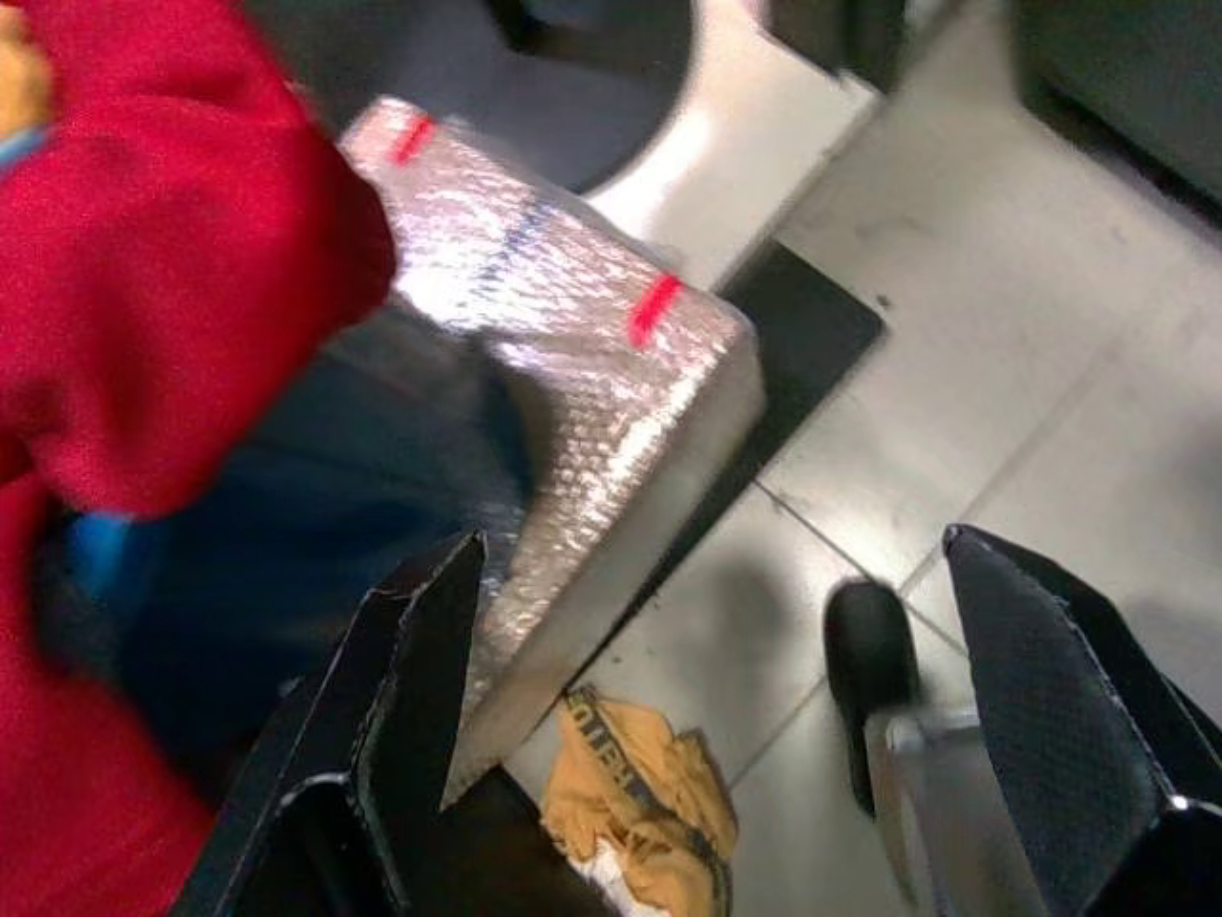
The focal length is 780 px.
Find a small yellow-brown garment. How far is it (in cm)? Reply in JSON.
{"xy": [640, 803], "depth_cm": 67.1}
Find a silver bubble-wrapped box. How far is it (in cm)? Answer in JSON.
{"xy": [552, 327], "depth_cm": 48.2}
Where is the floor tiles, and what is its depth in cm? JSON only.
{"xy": [919, 383], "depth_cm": 66.6}
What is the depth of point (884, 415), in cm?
66.7
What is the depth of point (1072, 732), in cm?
7.9
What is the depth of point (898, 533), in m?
0.66
